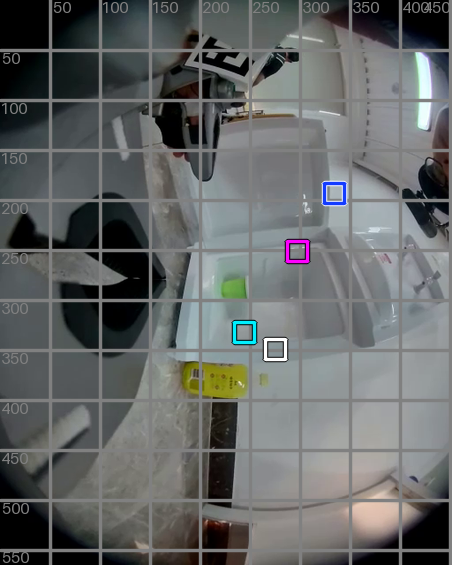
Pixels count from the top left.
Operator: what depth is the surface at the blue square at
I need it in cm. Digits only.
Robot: 25.1
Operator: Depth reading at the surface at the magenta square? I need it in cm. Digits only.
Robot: 33.4
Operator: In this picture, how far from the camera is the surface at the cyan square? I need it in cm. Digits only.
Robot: 40.7
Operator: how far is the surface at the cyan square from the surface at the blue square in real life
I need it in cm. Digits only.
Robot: 46.6
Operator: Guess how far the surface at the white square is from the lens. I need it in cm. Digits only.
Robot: 23.2
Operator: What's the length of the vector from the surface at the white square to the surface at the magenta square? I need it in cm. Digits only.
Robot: 25.1
